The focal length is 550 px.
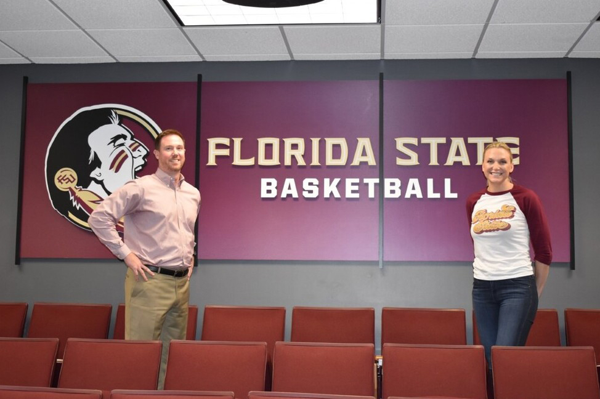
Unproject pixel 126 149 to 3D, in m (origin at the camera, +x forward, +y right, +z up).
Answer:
(5.24, -1.65, 0.48)

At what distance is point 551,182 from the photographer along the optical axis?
193 inches

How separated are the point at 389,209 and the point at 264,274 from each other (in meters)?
1.29

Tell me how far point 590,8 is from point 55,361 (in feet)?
13.9

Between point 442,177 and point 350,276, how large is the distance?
4.01 ft

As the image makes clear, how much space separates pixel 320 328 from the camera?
402 cm

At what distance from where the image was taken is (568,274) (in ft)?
15.9

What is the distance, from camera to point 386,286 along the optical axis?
4.98m

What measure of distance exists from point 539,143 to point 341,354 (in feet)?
10.7

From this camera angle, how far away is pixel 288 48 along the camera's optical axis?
498 centimetres

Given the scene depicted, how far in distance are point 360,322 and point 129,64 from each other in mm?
3341

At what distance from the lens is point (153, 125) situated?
5242 millimetres

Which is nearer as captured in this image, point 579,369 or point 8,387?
point 8,387

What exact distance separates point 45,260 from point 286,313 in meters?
2.35

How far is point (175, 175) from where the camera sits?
3396 mm

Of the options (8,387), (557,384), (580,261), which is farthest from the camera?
(580,261)

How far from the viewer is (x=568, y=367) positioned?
8.38 feet

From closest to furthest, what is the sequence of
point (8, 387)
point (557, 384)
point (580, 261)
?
point (8, 387) < point (557, 384) < point (580, 261)

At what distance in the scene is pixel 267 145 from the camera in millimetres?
5180

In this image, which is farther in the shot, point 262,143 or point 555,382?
point 262,143

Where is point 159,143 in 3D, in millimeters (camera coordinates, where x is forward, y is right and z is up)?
(3334, -851, 341)

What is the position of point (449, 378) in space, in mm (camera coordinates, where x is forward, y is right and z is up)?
(2584, 700, -841)
